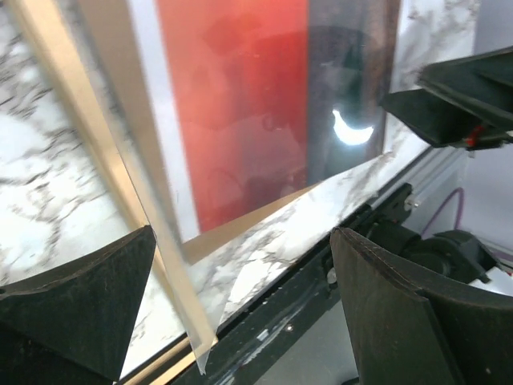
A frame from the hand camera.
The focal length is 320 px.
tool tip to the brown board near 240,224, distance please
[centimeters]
roughly 15.6 cm
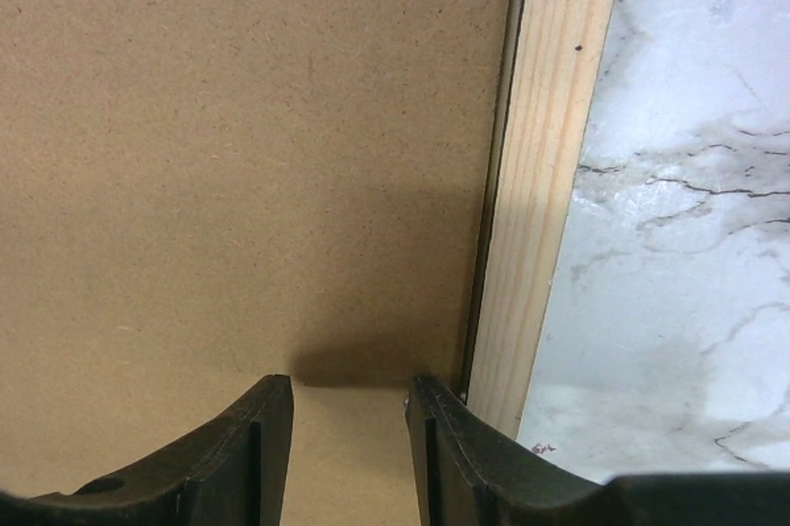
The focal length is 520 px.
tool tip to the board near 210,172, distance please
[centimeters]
roughly 6.9 cm
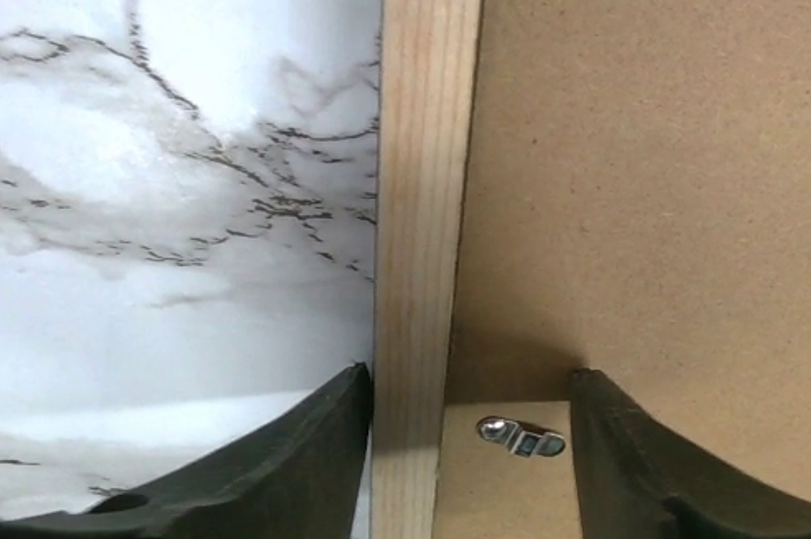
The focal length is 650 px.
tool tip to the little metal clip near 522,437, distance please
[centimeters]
roughly 2.6 cm
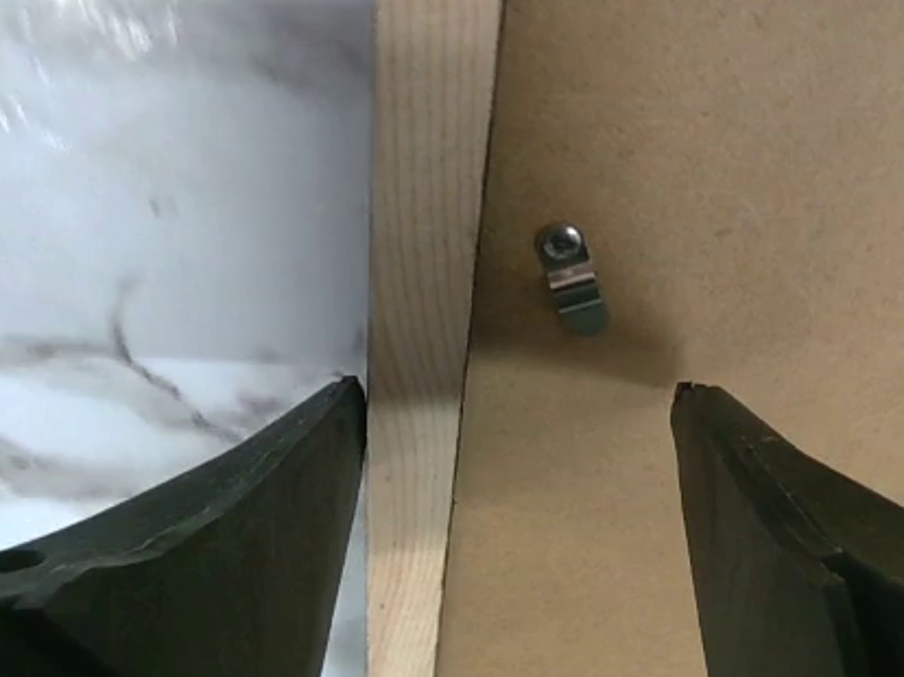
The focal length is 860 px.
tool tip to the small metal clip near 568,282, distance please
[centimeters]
roughly 2.3 cm
